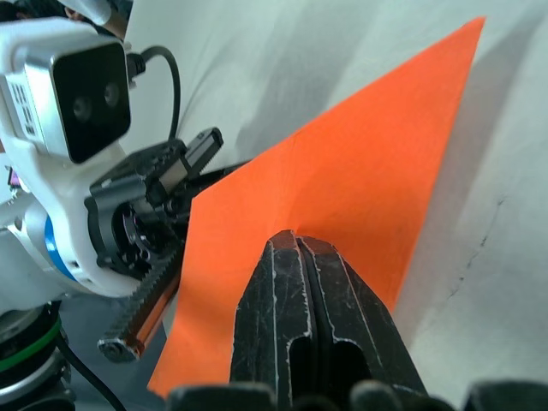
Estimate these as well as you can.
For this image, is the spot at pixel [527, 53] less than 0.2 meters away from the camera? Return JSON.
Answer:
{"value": true}
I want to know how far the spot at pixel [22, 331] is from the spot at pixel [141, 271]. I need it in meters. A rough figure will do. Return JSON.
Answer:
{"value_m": 0.13}
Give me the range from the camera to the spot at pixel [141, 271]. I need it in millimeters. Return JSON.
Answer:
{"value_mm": 139}
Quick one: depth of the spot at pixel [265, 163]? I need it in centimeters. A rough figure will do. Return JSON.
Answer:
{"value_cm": 11}
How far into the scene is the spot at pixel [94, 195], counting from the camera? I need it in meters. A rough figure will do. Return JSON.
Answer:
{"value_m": 0.13}
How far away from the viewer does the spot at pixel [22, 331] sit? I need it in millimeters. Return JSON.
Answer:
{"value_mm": 204}
